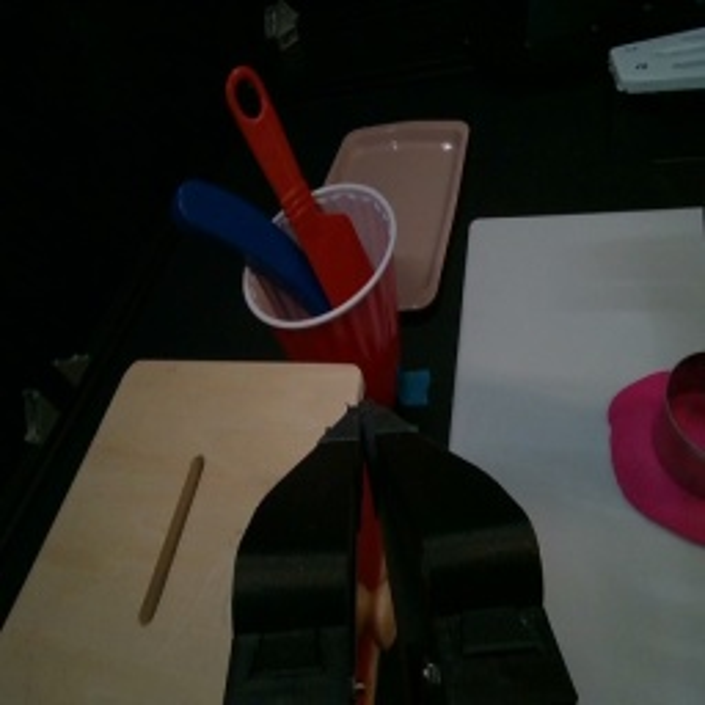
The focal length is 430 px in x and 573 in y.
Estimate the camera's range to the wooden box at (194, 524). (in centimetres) Around 19.1 centimetres.
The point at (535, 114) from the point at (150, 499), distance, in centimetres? I'd say 45.5 centimetres.
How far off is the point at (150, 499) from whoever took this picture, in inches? It's 8.0 inches away.
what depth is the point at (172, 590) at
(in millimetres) 178 millimetres or so.
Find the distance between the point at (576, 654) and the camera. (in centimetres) The point at (576, 654) sits about 21.9 centimetres away.
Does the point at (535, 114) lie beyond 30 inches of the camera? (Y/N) N.
